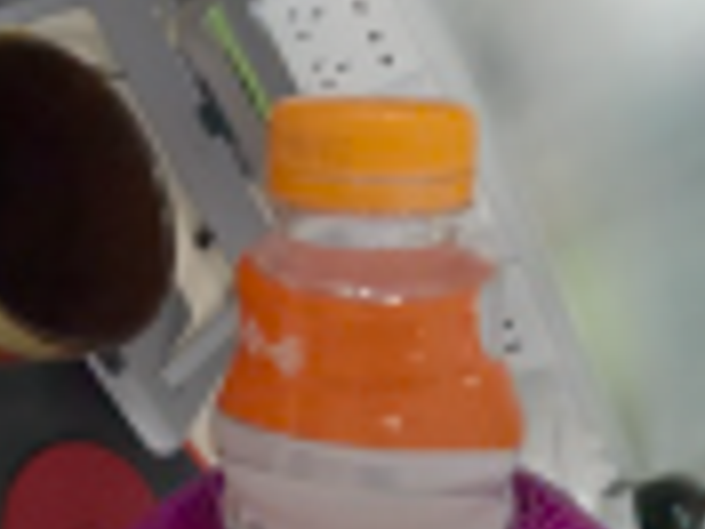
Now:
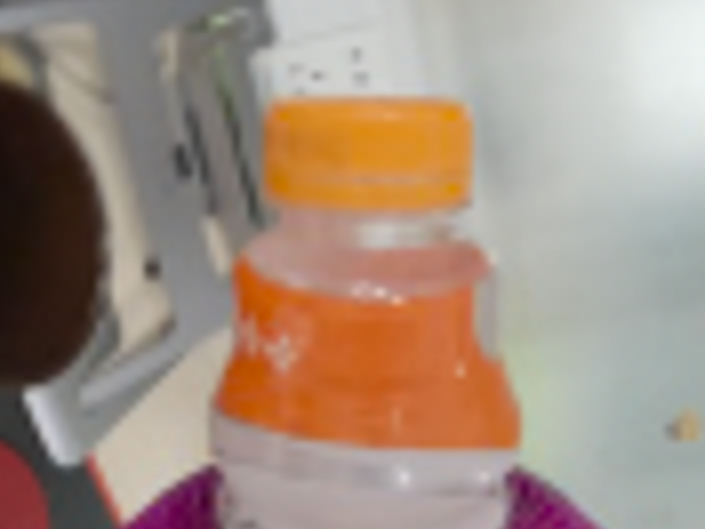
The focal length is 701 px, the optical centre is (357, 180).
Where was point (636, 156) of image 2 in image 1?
[645, 19]
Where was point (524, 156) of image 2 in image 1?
[537, 45]
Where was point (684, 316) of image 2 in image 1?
out of view
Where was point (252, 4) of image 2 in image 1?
out of view
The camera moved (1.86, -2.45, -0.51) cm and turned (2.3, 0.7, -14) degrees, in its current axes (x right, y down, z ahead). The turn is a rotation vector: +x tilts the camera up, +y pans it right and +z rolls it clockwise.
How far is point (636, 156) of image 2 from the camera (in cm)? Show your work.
Match in image 1: (645, 19)
Lens distortion: too large to triangulate
Estimated depth: about 43.5 cm
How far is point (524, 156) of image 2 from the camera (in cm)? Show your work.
Match in image 1: (537, 45)
Lens distortion: too large to triangulate
Estimated depth: about 46.0 cm
